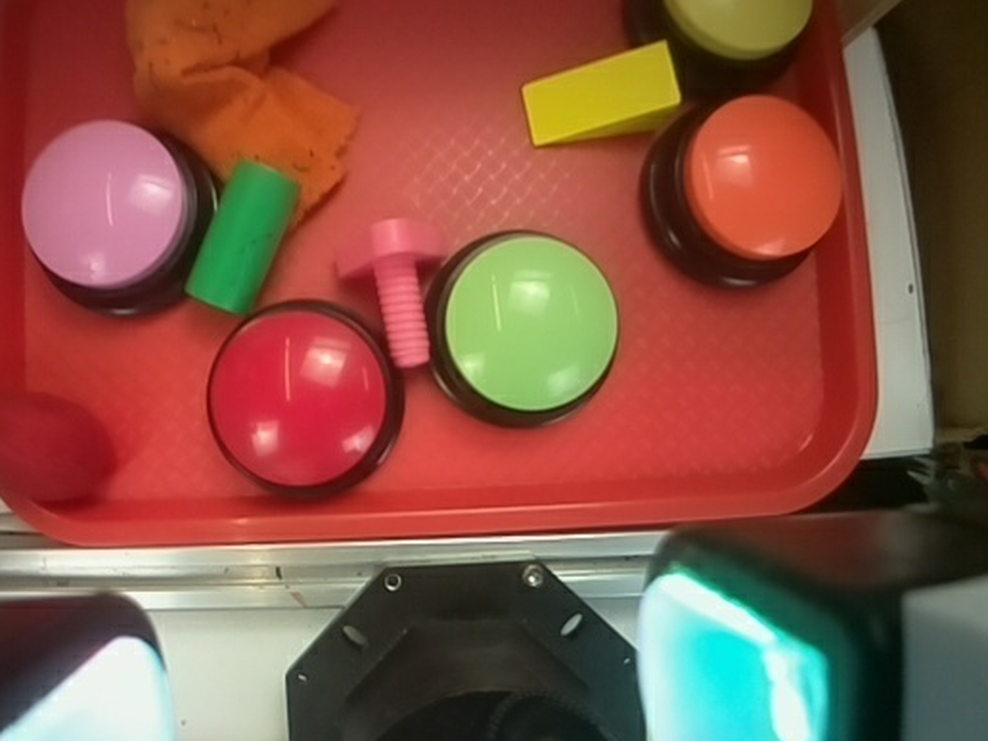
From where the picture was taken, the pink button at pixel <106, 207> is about 25cm away.
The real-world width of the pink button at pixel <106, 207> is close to 7cm.
